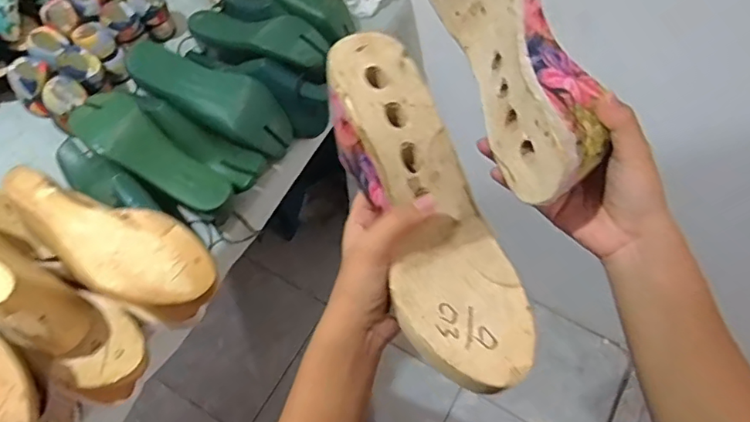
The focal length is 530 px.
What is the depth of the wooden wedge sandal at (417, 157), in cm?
34.7
